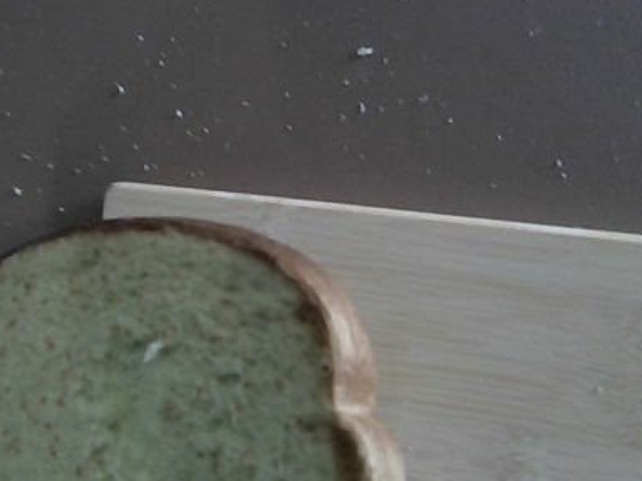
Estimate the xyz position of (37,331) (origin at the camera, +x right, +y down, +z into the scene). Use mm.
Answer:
(-63, 20, 170)

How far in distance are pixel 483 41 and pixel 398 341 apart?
0.091 m

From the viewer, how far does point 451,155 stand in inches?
9.11

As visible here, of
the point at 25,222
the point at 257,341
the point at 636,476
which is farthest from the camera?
the point at 25,222

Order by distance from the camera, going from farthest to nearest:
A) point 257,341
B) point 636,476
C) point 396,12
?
point 396,12 > point 636,476 > point 257,341

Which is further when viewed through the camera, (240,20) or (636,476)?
(240,20)

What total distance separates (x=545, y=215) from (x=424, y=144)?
40mm

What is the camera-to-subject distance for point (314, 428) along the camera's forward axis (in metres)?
0.149

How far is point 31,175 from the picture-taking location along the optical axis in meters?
0.253

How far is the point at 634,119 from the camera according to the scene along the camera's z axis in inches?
8.80

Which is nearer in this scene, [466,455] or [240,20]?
[466,455]

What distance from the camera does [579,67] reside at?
0.225m

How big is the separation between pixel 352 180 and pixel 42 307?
10.2 centimetres

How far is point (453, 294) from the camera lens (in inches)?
8.53

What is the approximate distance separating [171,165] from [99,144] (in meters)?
0.026

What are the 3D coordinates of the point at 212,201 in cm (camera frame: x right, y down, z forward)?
(-3.2, -1.1, 22.7)

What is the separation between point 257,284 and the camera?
0.155 metres

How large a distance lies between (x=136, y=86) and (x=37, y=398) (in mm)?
114

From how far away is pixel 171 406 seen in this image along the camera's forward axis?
15.9 centimetres

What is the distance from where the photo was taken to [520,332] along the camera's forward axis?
21.4cm

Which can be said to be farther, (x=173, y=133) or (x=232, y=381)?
(x=173, y=133)

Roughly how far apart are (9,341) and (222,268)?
55 mm

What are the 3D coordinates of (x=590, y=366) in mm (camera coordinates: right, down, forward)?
(72, 33, 212)
